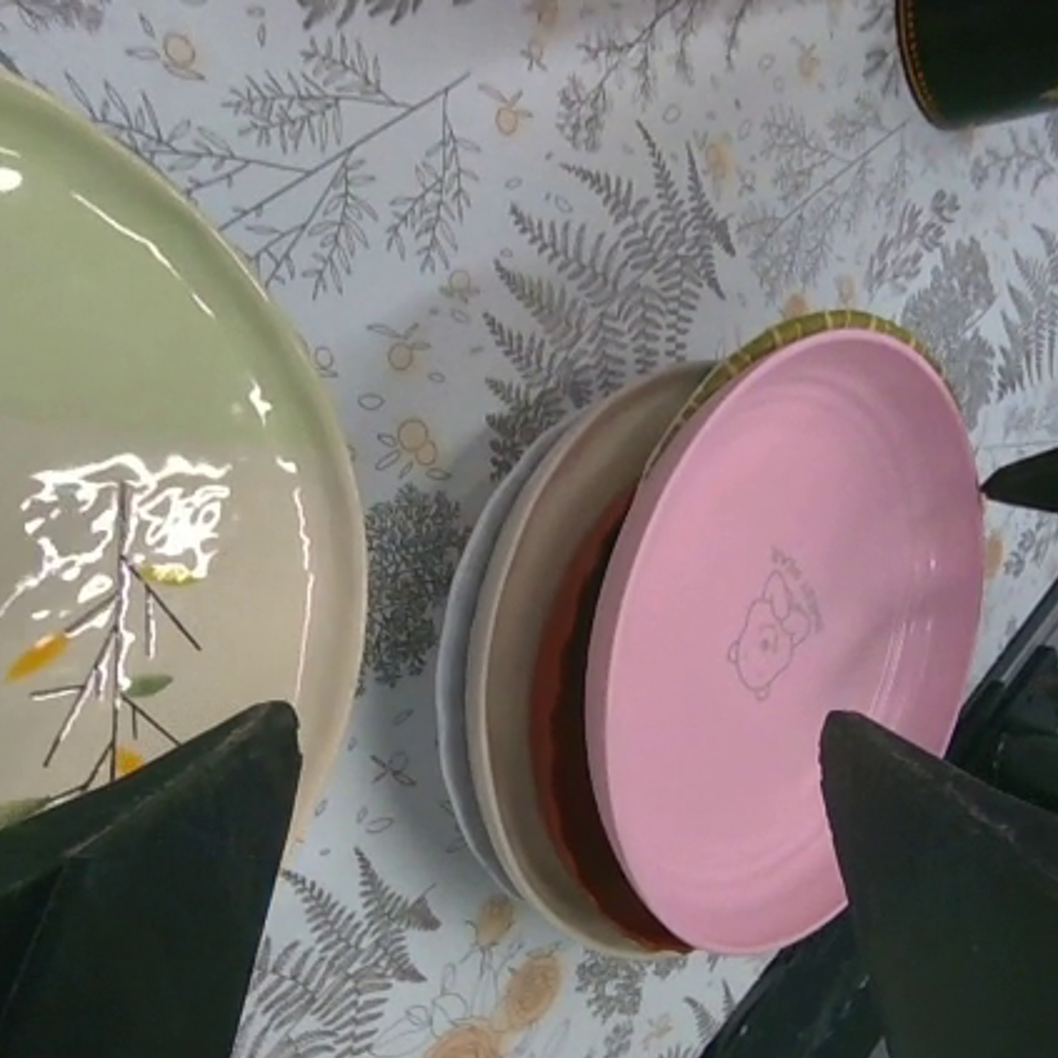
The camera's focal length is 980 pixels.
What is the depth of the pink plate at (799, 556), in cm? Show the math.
Actual size ≈ 19.1 cm
Opposite edges: (706, 949), (861, 330)
Size in the image = √((861 − 706)² + (949 − 330)²) = 638 px
Distance = focal length × actual size / size in the image = 980 × 19.1 / 638 = 29.3 cm
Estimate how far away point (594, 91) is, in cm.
33.9
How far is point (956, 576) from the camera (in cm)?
36.8
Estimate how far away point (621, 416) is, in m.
0.297
